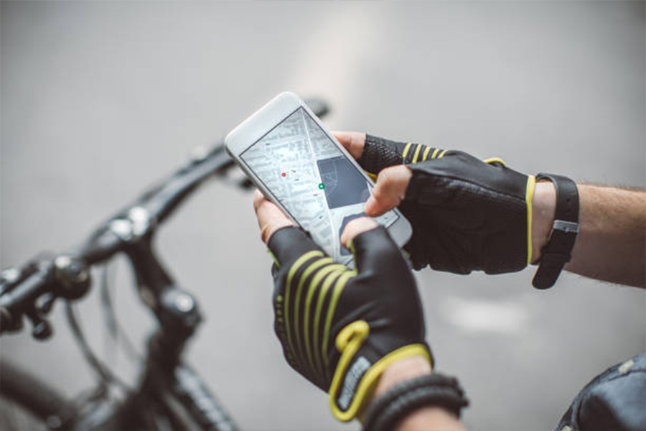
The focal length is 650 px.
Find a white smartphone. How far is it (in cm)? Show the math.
Pixel: (306, 172)
Edges: (249, 118), (401, 246)
Apparent span = √((401 − 249)² + (246 − 118)²) = 199 px
Real span ≈ 14.7 cm
Distance from the camera = focal length × real span ÷ apparent span = 650 × 14.7 ÷ 199 = 48.0 cm
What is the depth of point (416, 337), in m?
0.38
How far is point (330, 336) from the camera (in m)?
0.39
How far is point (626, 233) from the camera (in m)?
0.49
